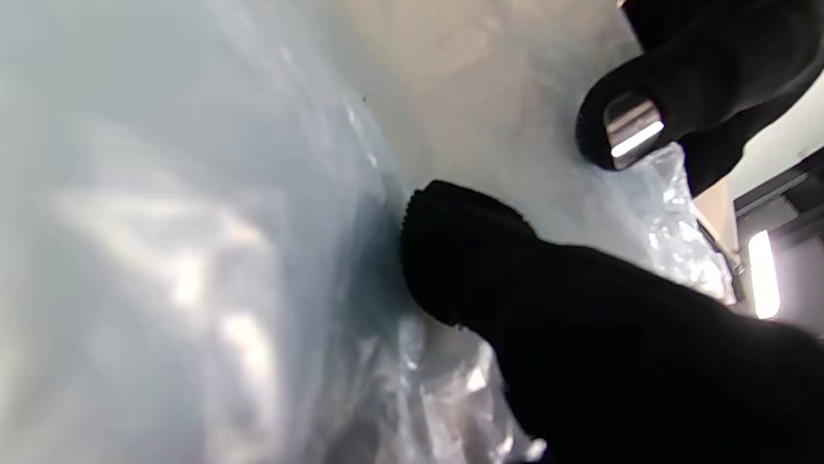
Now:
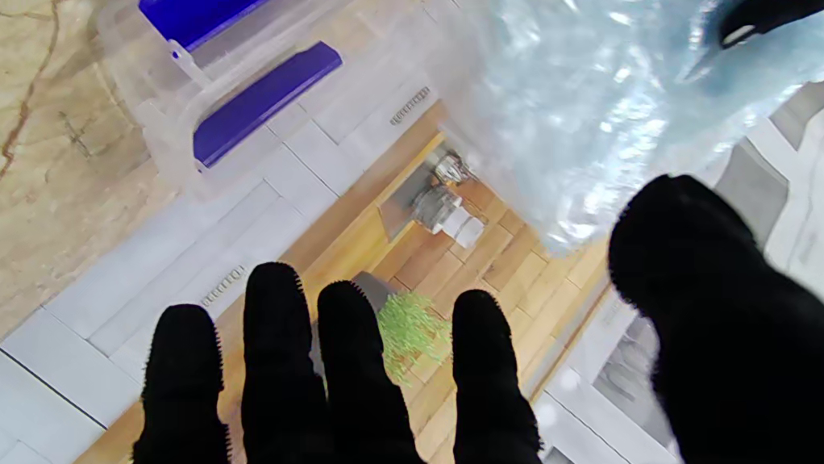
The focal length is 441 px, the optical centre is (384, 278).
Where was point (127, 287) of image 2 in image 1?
out of view
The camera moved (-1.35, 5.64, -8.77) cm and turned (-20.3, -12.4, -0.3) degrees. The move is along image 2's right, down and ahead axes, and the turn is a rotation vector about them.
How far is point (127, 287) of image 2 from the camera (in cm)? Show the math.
Match in image 1: out of view, so can't triangulate
Depth by eye ≈ 45.7 cm
